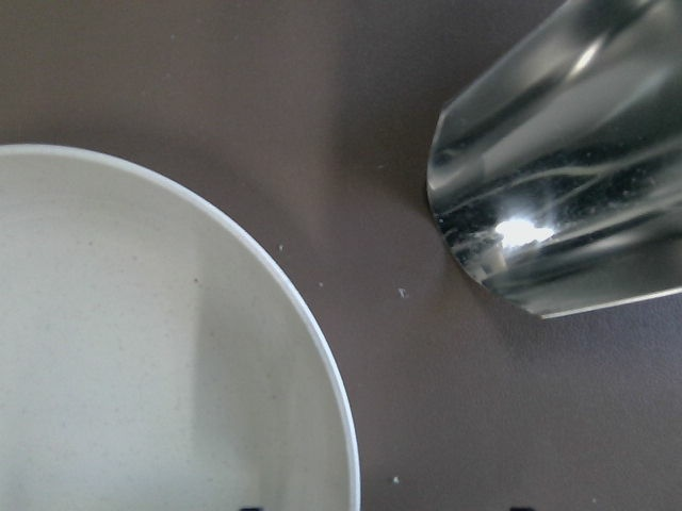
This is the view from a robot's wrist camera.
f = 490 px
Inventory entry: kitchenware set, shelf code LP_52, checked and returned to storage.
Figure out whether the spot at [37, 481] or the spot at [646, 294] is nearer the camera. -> the spot at [646, 294]
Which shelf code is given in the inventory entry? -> LP_52
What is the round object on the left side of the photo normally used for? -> Holding or serving food
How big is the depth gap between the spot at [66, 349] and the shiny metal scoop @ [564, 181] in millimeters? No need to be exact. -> around 25mm
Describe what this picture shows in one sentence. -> A round white plate-like dish and a shiny, curved metal object rest on a dark brownish surface, seen from close above.
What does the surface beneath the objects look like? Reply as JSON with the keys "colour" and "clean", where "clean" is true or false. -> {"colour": "dark brown", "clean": false}
